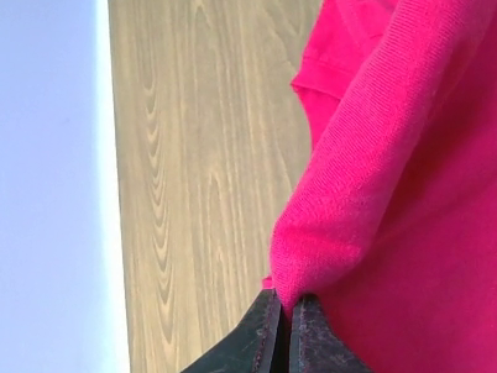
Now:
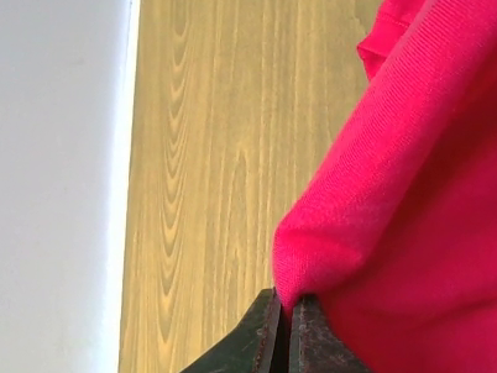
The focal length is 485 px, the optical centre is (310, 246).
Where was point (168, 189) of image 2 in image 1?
[155, 215]
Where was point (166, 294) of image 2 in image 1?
[165, 303]
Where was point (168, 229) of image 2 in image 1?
[160, 248]
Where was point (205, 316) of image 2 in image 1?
[201, 315]
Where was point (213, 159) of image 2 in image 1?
[190, 185]
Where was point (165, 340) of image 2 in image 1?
[168, 341]
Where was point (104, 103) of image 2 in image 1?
[90, 152]
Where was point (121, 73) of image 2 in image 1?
[102, 126]
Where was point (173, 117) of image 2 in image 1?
[152, 156]
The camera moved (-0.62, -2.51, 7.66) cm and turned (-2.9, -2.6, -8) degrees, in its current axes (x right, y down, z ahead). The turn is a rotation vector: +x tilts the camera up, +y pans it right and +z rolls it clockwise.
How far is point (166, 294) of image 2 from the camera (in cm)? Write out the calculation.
Same point in image 1: (165, 303)
Lens distortion: small
With the camera's turn undone = (165, 303) rotated by (2.9, 2.6, 8) degrees = (184, 259)
Disparity in y = 259 - 294 = -35 px
Pixels from centre = 259 - 246 = 13 px
Depth = (focal length * move down - pixels from centre * move ahead) / disparity = (485 * (-2.51) - 13 * 7.66) / (-35) = (-1217.35 - 99.58) / (-35) = -1316.93 / (-35) = 37.6 cm
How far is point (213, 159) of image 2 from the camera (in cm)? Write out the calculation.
Same point in image 1: (190, 185)
Lens distortion: small
With the camera's turn undone = (190, 185) rotated by (2.9, 2.6, 8) degrees = (223, 146)
Disparity in y = 146 - 159 = -13 px
Pixels from centre = 146 - 246 = -100 px
Depth = (focal length * move down - pixels from centre * move ahead) / disparity = (485 * (-2.51) - (-100) * 7.66) / (-13) = (-1217.35 - (-766)) / (-13) = -451.35 / (-13) = 34.7 cm
